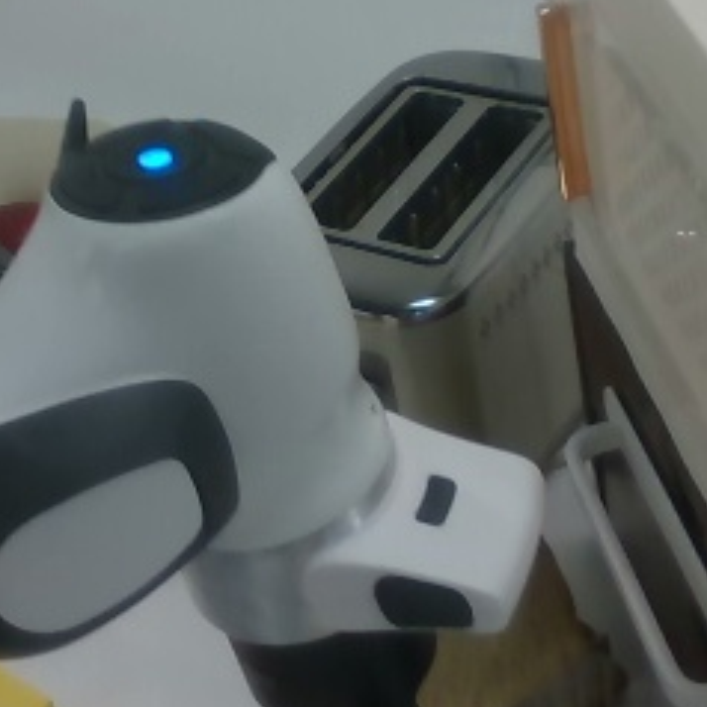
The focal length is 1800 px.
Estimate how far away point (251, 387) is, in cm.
55.6
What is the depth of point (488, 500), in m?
0.606
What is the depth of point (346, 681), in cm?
63.4
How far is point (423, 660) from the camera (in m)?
0.652
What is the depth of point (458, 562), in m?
0.587
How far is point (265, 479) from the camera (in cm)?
57.8
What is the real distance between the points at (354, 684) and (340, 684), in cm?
0.6
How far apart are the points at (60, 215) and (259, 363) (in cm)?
7.6
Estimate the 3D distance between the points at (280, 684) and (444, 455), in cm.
10.3
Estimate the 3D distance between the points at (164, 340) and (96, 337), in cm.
2.1
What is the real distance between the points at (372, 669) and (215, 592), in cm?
6.7
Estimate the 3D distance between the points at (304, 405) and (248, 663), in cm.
13.4
